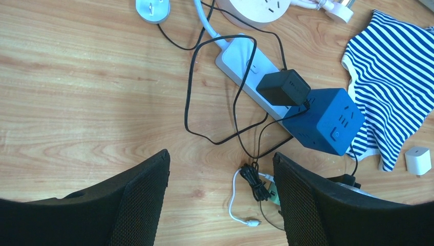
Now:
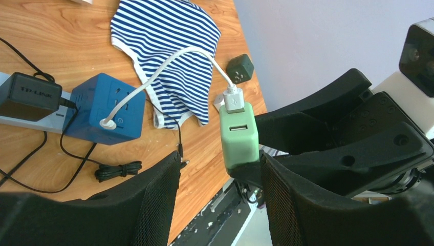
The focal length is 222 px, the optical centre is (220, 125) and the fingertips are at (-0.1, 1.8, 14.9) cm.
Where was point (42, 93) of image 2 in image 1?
[298, 89]
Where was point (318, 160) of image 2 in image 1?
out of view
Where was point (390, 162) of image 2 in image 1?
out of view
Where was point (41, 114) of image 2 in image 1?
[284, 103]
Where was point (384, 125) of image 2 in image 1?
out of view
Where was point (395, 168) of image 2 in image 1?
out of view
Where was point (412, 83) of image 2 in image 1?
out of view
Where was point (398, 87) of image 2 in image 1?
out of view
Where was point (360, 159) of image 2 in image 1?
out of view
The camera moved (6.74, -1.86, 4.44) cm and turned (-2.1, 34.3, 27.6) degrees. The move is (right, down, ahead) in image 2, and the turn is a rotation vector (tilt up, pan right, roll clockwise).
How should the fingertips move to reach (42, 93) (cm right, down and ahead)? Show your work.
Match in image 1: (298, 89)
Lens distortion: small
With the camera's turn undone = (298, 89) rotated by (2.1, -34.3, -27.6) degrees = (138, 81)
Disparity in x = 138 − 42 = 96 px
Pixels from centre = 138 − 220 = -82 px
Depth = (focal length × move right − pixels from centre × move ahead) ÷ disparity = (222 × 6.74 − (-82) × 4.44) ÷ 96 = (1496.28 − (-364.08)) ÷ 96 = 1860.36 ÷ 96 = 19.4 cm
Right of the camera ≈ -15.9 cm
Down from the camera ≈ -2.9 cm
Offset = (right, down, depth) − fingertips = (-15.9, -2.9, 19.4) − (-0.1, 1.8, 14.9) = (-15.8, -4.7, 4.5) cm
Would closing now pinch that exact spot? no
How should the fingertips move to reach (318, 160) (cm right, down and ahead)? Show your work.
Match in image 1: out of view, so can't triangulate
Depth by eye ≈ 15.2 cm
Right of the camera = (x − centre x) × depth ÷ focal length = (318 − 220) × 15.2 ÷ 222 = 6.7 cm
Down from the camera = (y − centre y) × depth ÷ focal length = (160 − 125) × 15.2 ÷ 222 = 2.4 cm
Offset = (right, down, depth) − fingertips = (6.7, 2.4, 15.2) − (-0.1, 1.8, 14.9) = (6.8, 0.6, 0.3) cm
Would closing now pinch that exact spot? no
